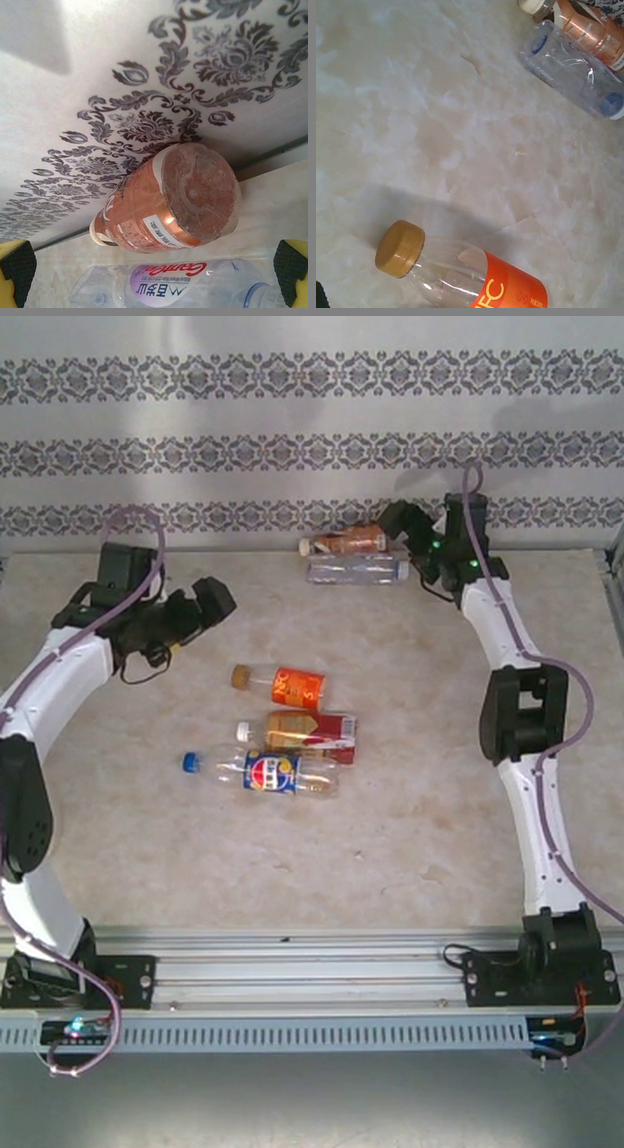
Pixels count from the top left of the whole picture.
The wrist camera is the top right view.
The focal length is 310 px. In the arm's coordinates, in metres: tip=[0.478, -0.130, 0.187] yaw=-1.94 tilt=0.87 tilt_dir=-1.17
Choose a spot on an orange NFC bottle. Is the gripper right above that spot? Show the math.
Orange NFC bottle: at (472, 285)
Going straight down, the gripper lands at: (328, 251)
Offset right in the image ~ 0.091 m
Offset up in the image ~ -0.026 m
Image right, in the arm's axes = (cos(yaw), sin(yaw)) = (cos(-1.94), sin(-1.94)) = (-0.361, -0.933)
Image up, in the arm's axes = (-sin(yaw), cos(yaw)) = (0.933, -0.361)
Move = offset right * image right + offset up * image up = 0.091 * (-0.361, -0.933) + (-0.026) * (0.933, -0.361) = (-0.057, -0.076) m
Goal = tip + move = (0.478, -0.130) + (-0.057, -0.076) = (0.421, -0.206) m
Distance to move = sqrt((-0.057)**2 + (-0.076)**2) = 0.095 m
Lined up (within 0.02 m)? 0.095 >= 0.02, so no
